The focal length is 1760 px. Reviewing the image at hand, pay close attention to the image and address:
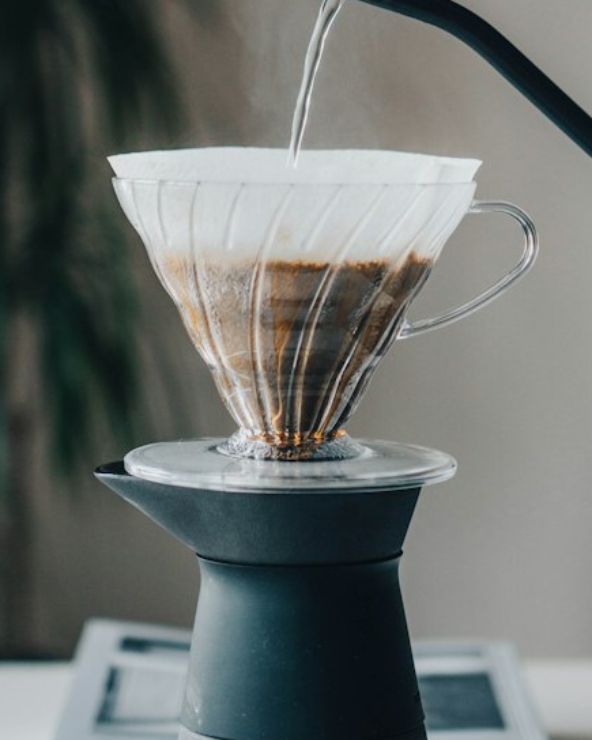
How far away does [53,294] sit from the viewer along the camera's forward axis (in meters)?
2.46

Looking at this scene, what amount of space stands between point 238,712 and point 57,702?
616mm

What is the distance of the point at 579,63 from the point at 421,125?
28 centimetres

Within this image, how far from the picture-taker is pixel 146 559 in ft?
9.94

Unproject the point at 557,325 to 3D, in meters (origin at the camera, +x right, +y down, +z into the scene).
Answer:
(0.44, -0.07, 2.97)

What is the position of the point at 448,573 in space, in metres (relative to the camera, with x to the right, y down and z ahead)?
(0.26, 0.35, 3.02)

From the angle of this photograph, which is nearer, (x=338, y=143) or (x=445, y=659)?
(x=445, y=659)

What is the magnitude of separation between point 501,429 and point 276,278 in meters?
2.36

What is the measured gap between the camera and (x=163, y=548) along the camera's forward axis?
303 cm

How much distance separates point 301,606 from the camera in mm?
671

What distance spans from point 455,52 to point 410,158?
2.29 meters

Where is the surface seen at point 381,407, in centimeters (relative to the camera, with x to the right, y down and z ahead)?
(14, 6, 298)

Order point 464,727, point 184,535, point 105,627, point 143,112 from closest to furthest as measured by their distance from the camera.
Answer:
1. point 184,535
2. point 464,727
3. point 105,627
4. point 143,112

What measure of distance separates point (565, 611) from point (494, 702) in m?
2.00

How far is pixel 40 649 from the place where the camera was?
290 centimetres

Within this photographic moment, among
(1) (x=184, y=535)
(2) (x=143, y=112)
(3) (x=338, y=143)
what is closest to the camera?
(1) (x=184, y=535)

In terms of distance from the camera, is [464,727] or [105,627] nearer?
[464,727]

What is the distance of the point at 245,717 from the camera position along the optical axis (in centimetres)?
67

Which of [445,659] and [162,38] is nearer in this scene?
[445,659]

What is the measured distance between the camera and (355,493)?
650 millimetres

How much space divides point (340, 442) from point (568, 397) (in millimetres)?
2305

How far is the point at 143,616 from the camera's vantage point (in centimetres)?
303

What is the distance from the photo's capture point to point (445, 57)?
2.91m
